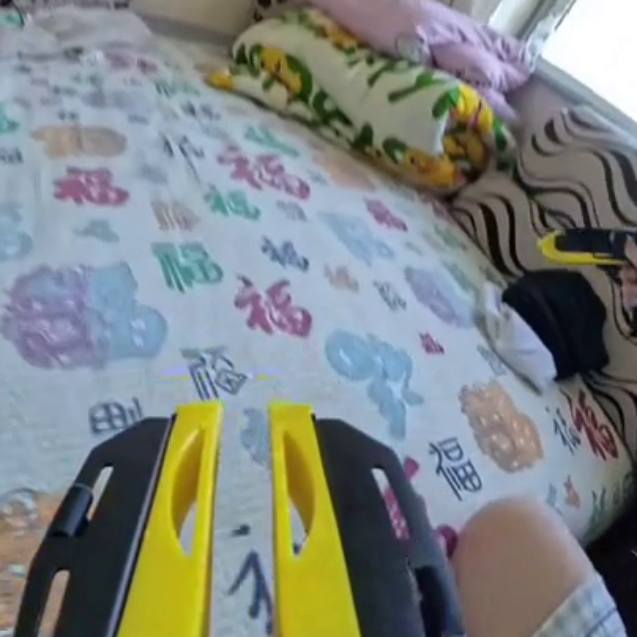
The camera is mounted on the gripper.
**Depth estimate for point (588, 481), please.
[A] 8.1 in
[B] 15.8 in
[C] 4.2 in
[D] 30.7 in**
[D]

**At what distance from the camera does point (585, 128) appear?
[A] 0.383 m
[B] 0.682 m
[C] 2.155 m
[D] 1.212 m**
[D]

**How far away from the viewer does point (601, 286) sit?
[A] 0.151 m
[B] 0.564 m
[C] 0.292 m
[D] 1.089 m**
[D]

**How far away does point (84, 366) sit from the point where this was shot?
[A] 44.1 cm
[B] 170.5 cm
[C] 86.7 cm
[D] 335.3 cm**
[A]

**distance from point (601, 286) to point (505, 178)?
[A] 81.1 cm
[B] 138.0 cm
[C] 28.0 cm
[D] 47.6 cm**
[D]

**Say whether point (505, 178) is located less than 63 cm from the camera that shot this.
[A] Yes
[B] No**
[B]

